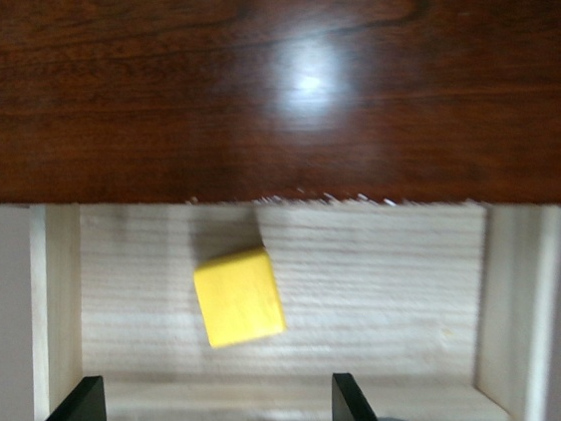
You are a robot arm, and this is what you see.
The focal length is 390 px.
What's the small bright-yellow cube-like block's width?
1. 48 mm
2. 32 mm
1
